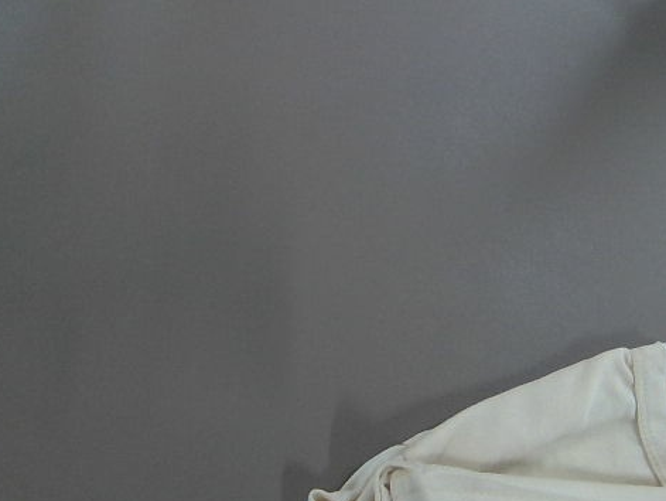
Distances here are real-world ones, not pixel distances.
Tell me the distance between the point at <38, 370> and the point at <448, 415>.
The segment joining the point at <38, 370> and the point at <448, 415> has a length of 6.5 inches.
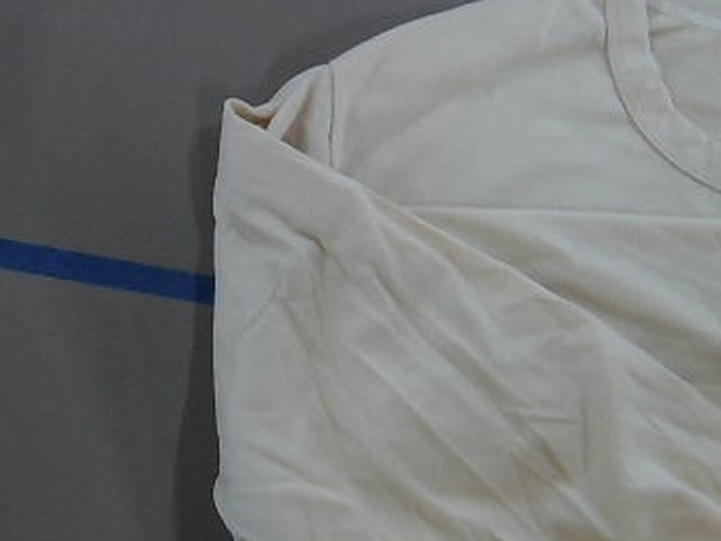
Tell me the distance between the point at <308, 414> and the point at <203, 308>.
The segment joining the point at <308, 414> and the point at <203, 308> has a length of 1.9 inches.
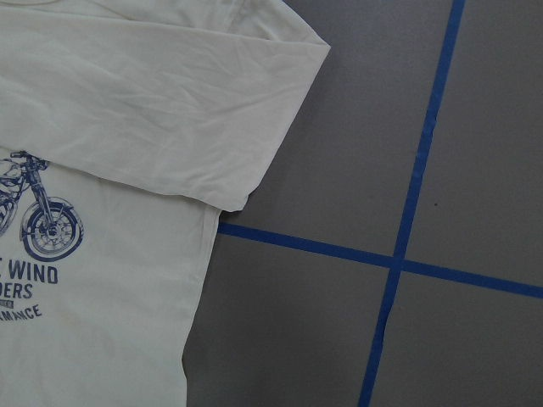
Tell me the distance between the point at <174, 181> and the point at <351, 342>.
The segment joining the point at <174, 181> and the point at <351, 342> has a length of 8.1 inches.
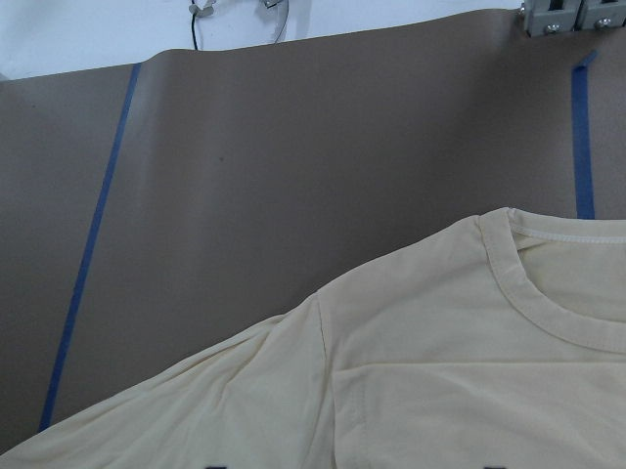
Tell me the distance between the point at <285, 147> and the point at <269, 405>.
The segment joining the point at <285, 147> and the point at <269, 405> has a length of 8.0 inches.
